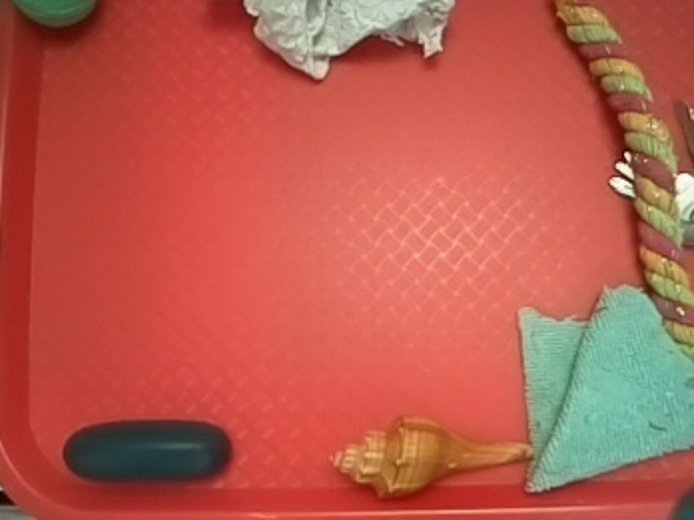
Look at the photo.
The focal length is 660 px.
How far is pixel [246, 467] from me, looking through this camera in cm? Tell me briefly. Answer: Approximately 27.6 cm.
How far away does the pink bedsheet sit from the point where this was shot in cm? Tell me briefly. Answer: I'd need a view that shows the pink bedsheet, and this one doesn't.
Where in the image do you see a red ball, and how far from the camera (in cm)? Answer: I don't see the red ball anywhere in the frame.
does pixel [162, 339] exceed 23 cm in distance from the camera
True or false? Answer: True.
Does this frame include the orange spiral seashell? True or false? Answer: True.
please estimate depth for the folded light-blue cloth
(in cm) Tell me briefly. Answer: 25.2 cm from the camera.
